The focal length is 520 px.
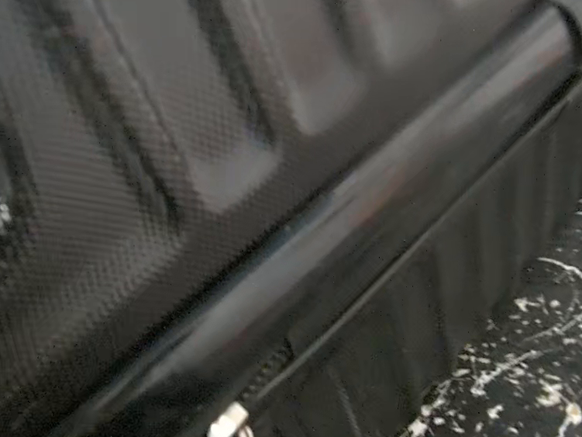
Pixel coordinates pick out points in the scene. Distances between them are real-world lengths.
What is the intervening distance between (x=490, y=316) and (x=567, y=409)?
0.042 metres

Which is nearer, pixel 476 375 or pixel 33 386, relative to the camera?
pixel 33 386

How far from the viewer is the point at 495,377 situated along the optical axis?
184 millimetres

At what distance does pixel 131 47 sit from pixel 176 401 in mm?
48

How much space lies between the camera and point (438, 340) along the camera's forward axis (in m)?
0.166

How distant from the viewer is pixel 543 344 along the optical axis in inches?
7.40

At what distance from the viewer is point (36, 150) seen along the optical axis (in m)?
0.064

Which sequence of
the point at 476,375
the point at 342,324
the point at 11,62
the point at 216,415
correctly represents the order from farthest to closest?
the point at 476,375 > the point at 342,324 > the point at 216,415 > the point at 11,62

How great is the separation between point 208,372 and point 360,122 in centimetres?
4.9

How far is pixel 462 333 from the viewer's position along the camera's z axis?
18.1 centimetres

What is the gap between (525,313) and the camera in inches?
7.87

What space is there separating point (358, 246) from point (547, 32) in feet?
0.203

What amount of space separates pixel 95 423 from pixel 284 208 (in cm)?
4.3

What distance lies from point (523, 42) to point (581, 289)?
0.392 ft

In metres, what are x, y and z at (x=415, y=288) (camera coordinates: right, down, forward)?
(0.033, 0.018, 0.139)

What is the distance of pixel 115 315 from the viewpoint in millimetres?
73

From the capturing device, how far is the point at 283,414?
112 millimetres

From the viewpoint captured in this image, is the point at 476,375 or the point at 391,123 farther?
the point at 476,375

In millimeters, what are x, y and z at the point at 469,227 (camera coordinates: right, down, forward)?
(50, 3, 151)

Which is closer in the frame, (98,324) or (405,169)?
(98,324)

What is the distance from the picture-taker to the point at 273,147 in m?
0.085

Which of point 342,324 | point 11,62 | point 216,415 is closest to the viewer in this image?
point 11,62

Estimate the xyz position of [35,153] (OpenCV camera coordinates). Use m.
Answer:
(-0.032, -0.007, 0.065)
